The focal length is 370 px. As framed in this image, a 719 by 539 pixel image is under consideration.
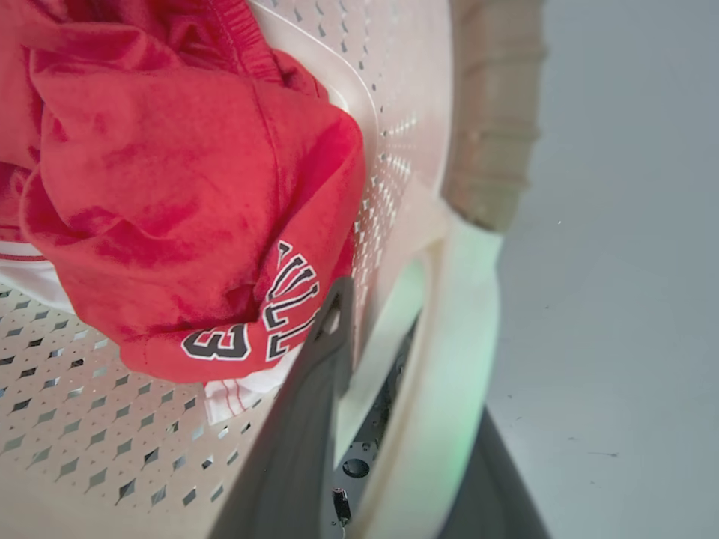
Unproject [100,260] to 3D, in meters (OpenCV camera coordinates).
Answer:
(-0.085, -0.003, 0.121)

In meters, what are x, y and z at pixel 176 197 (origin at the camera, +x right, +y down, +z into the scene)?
(-0.060, -0.024, 0.121)

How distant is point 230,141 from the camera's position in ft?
0.390

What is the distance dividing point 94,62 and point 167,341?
0.314ft

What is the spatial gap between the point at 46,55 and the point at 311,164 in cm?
9.5

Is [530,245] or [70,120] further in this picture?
[530,245]

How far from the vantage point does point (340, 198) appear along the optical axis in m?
0.132

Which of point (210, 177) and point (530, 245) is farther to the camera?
point (530, 245)

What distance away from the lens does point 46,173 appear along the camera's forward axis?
0.117m

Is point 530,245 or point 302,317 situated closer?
point 302,317

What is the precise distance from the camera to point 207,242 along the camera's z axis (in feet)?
0.426

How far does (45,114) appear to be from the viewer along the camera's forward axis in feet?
0.396

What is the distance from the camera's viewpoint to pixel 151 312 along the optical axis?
13.8cm

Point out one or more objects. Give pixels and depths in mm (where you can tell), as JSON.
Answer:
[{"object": "white handle", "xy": [449, 360]}, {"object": "red garment", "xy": [156, 187], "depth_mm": 119}]

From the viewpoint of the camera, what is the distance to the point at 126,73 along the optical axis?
0.109 metres

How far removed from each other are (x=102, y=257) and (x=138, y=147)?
0.038 m

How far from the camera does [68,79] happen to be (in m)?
0.110

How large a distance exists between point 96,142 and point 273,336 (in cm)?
8.1
